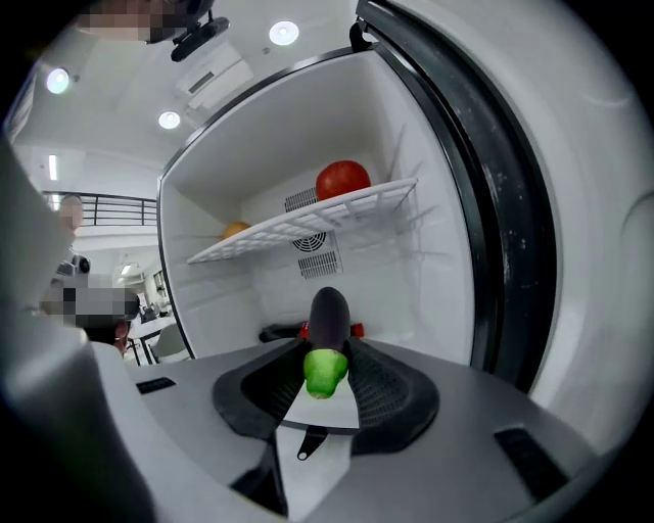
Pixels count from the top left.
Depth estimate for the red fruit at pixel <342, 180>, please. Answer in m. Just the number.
0.184
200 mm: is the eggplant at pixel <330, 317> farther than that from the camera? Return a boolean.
false
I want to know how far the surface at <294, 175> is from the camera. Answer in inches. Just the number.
12.5
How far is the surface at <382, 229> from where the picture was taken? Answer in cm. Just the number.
29.5
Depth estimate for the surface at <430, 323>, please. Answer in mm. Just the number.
169
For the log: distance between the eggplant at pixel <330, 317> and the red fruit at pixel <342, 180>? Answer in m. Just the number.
0.164
